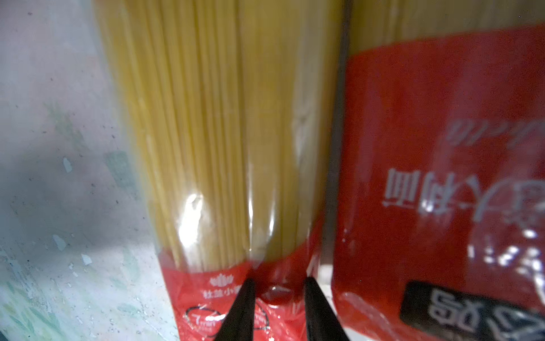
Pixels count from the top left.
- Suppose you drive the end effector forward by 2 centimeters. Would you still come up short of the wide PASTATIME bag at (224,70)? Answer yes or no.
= No.
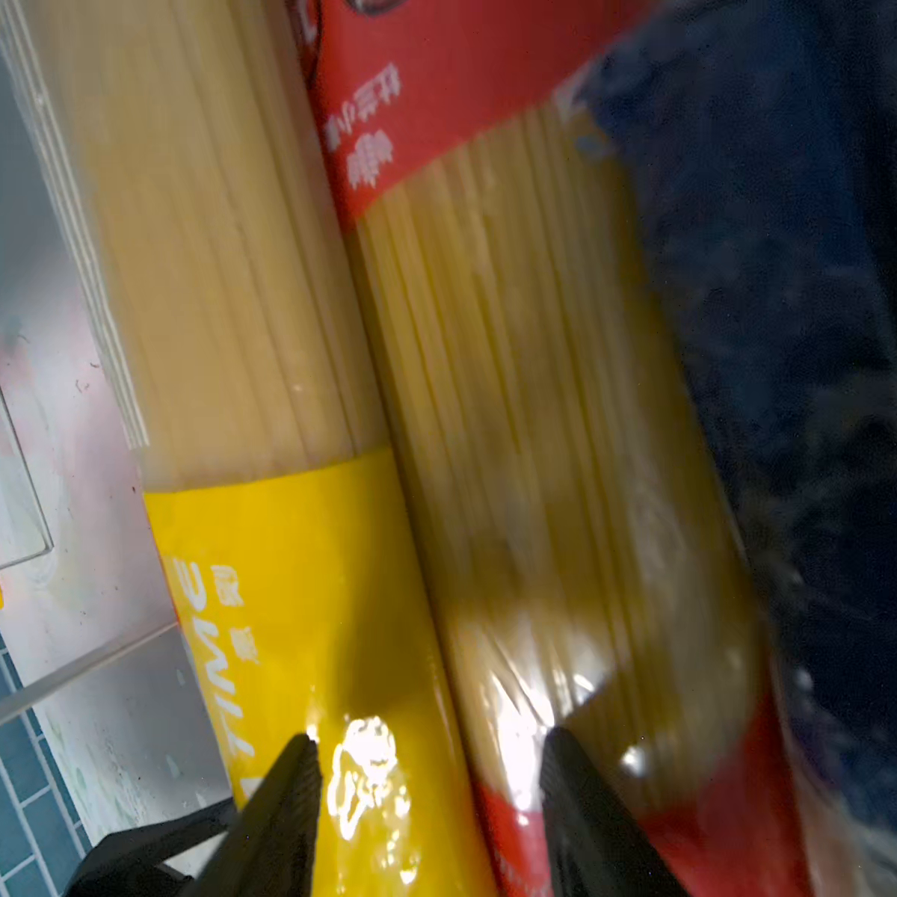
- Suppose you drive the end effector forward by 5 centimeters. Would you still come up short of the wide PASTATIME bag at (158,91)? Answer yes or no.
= No.
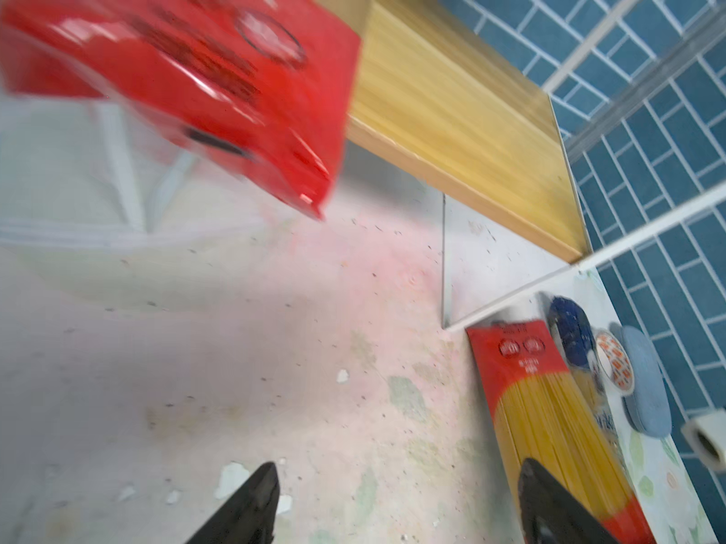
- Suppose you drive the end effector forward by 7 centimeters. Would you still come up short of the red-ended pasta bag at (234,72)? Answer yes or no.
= No.
